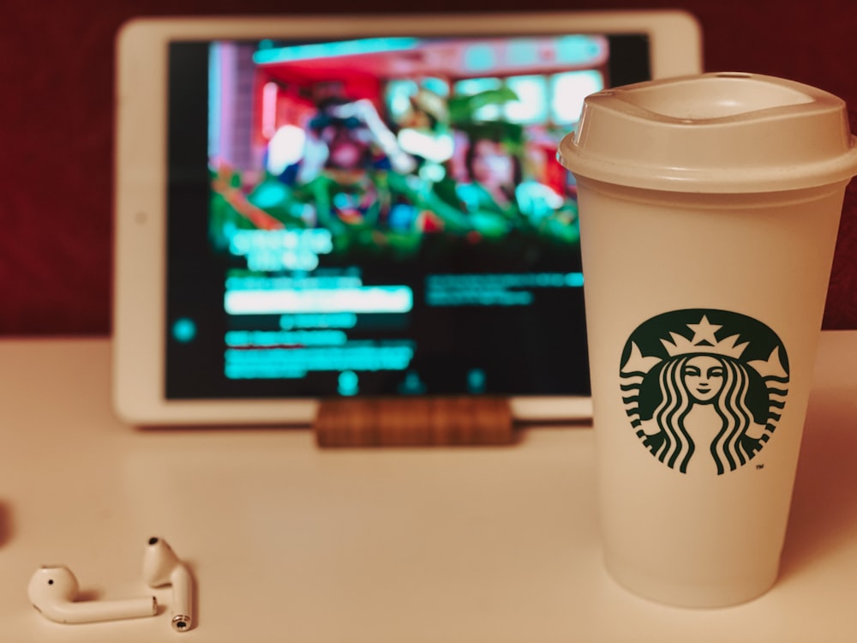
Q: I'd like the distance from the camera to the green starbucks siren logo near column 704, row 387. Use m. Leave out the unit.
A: 0.438
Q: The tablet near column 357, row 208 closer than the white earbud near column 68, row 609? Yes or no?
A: no
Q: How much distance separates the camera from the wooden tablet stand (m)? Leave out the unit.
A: 0.567
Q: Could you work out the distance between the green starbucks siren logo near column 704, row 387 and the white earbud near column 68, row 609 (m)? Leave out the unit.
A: 0.209
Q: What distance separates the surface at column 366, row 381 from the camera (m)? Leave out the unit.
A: 0.586
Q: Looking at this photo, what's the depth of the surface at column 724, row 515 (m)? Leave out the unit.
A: 0.451
